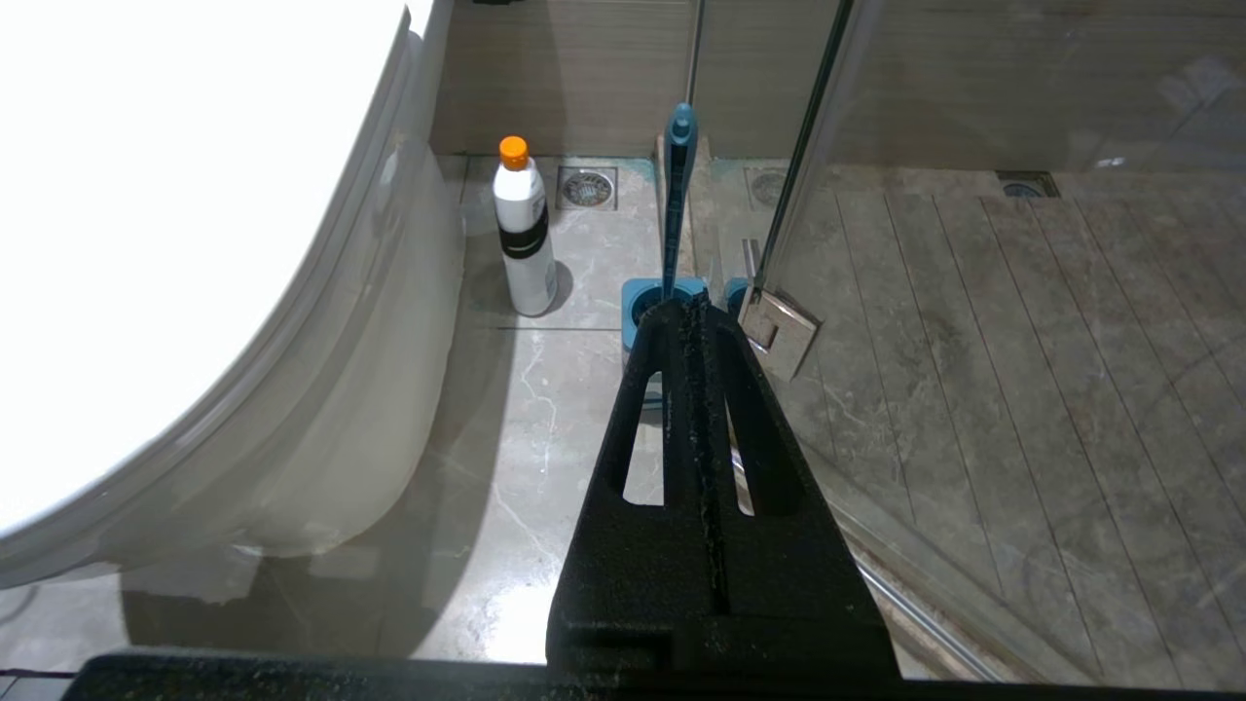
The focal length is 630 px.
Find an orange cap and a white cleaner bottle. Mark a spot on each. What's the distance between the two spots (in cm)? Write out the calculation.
Orange cap: at (512, 147), depth ~ 66.6 cm
White cleaner bottle: at (521, 207), depth ~ 69.7 cm
Offset in the image plane ~ 5.8 cm
Depth offset = 69.7 - 66.6 = 3.1 cm
Distance = sqrt(offset in the image plane**2 + depth offset**2) = sqrt(5.8**2 + 3.1**2) = 6.6 cm
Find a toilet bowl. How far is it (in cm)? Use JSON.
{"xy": [222, 368], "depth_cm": 33.5}
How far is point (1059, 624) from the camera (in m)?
0.598
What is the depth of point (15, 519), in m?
0.288
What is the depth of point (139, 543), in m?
0.361
